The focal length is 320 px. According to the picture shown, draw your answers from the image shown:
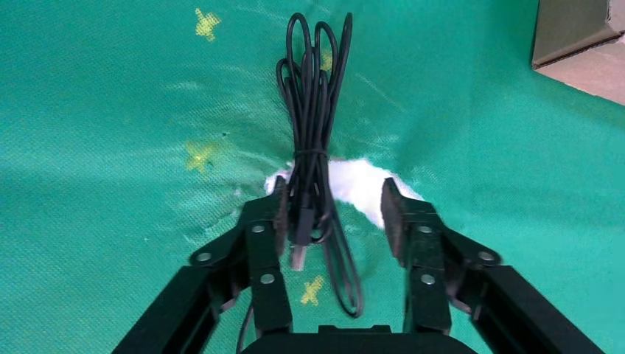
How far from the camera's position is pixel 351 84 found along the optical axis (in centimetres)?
18.8

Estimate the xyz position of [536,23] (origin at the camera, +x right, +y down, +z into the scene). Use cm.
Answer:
(15.6, -11.0, 22.4)

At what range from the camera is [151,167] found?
16.0 cm

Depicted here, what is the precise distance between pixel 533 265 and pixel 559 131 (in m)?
0.097

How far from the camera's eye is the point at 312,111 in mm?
165

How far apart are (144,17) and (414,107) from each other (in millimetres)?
157

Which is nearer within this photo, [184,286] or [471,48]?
[184,286]

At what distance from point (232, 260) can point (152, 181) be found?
0.081 metres

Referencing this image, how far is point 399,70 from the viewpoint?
196 millimetres

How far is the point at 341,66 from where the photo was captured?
17.6cm

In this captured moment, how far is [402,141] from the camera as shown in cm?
19.6

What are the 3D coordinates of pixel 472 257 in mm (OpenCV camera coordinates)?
(51, 25, 103)

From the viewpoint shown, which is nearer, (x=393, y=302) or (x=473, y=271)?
(x=473, y=271)

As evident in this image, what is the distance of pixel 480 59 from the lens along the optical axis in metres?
0.212

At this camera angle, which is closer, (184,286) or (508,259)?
(184,286)

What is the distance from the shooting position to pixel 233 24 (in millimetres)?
172

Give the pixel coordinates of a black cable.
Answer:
(312, 141)

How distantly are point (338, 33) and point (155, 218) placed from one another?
14.3 cm
